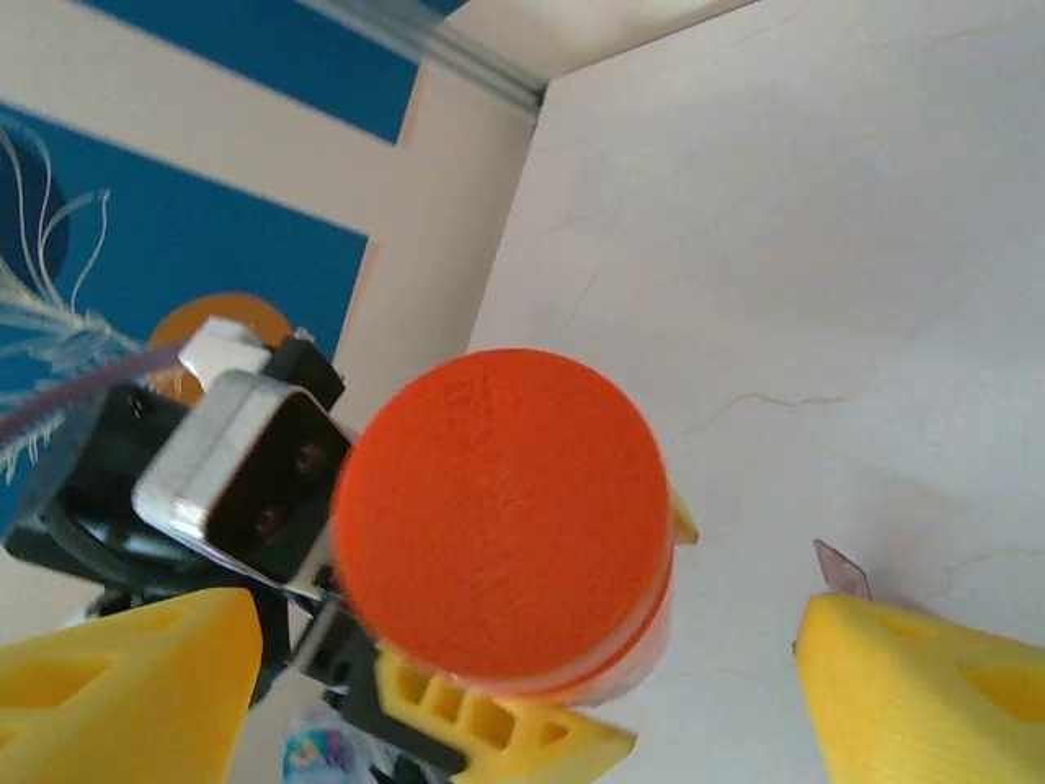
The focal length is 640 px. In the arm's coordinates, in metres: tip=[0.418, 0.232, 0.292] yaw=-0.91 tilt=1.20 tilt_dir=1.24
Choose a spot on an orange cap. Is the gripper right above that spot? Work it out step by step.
Orange cap: pixel (502, 539)
Where the gripper would land: (528, 621)
Offset right in the picture ≈ 0.010 m, ignoring height (the point only appears left of the landing spot because of the viewpoint)
Offset up in the picture ≈ 0.008 m
Picture right, in the arm's axes = (cos(yaw), sin(yaw)) = (cos(-0.91), sin(-0.91)) = (0.614, -0.790)
Picture up, in the arm's axes = (-sin(yaw), cos(yaw)) = (0.790, 0.614)
Move = offset right · picture right + offset up · picture up = 0.010 · (0.614, -0.790) + 0.008 · (0.790, 0.614) = (0.012, -0.003) m
Target = tip + move = (0.418, 0.232) + (0.012, -0.003) = (0.430, 0.229) m
Distance to move = √(0.012² + (-0.003)²) = 0.012 m
Lined up (within 0.02 m)? 0.012 < 0.02, so yes
